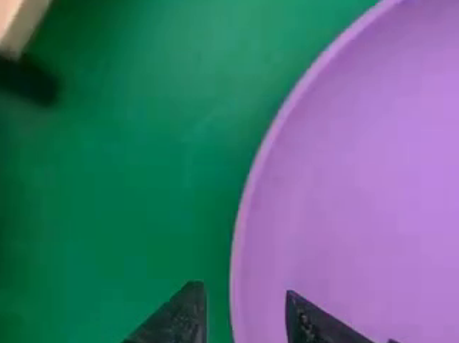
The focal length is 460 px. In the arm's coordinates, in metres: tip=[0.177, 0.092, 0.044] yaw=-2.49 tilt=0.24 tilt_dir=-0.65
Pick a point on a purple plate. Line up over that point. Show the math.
Purple plate: pixel (444, 207)
Where the gripper would land: (236, 265)
Offset right in the picture ≈ 0.068 m
Offset up in the picture ≈ 0.018 m
Picture right, in the arm's axes = (cos(yaw), sin(yaw)) = (cos(-2.49), sin(-2.49)) = (-0.795, -0.606)
Picture up, in the arm's axes = (-sin(yaw), cos(yaw)) = (0.606, -0.795)
Move = offset right · picture right + offset up · picture up = 0.068 · (-0.795, -0.606) + 0.018 · (0.606, -0.795) = (-0.043, -0.056) m
Target = tip + move = (0.177, 0.092) + (-0.043, -0.056) = (0.134, 0.036) m
Distance to move = √((-0.043)² + (-0.056)²) = 0.071 m
Already lined up (within 0.02 m)? 0.071 ≥ 0.02, so no
